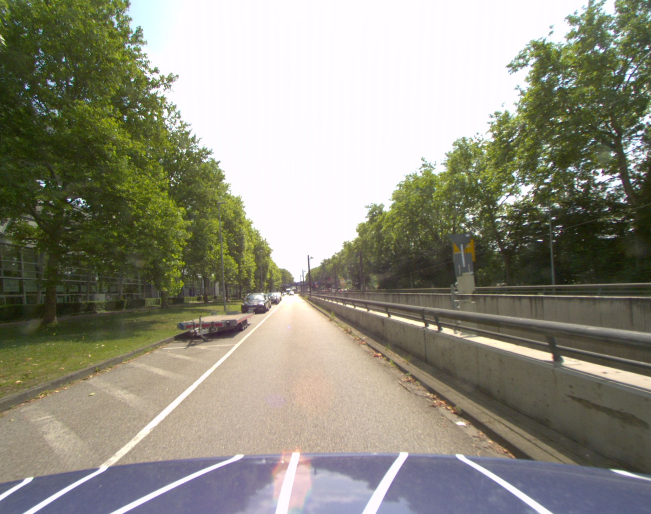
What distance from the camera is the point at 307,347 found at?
908 cm

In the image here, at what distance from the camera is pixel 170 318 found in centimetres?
1943

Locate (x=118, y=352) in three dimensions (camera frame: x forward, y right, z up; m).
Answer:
(8.38, -5.96, -2.71)

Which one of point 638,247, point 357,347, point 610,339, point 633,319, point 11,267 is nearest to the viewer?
point 357,347

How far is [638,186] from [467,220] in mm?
16597

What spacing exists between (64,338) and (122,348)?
13.1 feet

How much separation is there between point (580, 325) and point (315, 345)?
976 cm

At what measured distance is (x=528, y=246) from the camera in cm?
3275

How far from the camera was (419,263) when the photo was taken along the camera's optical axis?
50.1 m

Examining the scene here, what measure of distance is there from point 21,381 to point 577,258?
32.9 metres

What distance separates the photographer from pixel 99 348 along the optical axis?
9002 mm

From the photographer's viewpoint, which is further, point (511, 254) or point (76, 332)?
point (511, 254)

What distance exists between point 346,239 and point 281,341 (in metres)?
71.4

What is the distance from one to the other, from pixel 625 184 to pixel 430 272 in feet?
96.9

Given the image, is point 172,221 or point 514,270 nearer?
point 172,221

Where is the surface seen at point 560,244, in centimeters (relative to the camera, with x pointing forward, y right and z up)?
(2948, 1970, 86)

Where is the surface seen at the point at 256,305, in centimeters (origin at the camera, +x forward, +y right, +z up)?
(2292, -515, -358)

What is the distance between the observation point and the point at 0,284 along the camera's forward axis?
125 ft

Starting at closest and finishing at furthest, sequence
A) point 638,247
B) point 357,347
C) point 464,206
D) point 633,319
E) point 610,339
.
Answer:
point 357,347
point 633,319
point 610,339
point 638,247
point 464,206

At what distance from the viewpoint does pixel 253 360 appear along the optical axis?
7457mm

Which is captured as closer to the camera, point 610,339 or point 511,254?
point 610,339

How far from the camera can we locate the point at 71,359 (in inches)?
296

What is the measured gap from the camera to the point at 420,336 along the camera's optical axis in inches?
239
